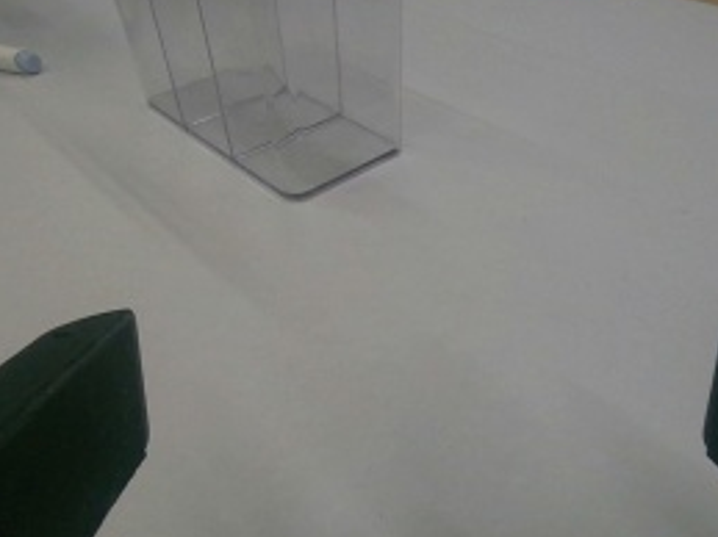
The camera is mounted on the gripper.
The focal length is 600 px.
**Question:** Check whether the distance from the camera to the box @ column 267, row 56 is below 45 centimeters. (Y/N)
**Answer:** Y

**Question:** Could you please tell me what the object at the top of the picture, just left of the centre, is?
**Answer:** It is a clear plastic container.

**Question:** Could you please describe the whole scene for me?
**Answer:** A clear plastic container with dividing lines stands on a pale, mostly empty surface. A small white cylindrical item with a bluish end is partly visible at the left edge, and the dark gripper fingers show at the lower left and right edges.

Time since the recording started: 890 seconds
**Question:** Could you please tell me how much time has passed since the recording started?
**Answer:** 890 seconds

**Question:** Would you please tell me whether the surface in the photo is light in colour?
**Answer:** Yes, the surface is light in colour.

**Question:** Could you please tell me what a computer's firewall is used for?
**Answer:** A firewall monitors network traffic and blocks connections that are not allowed.

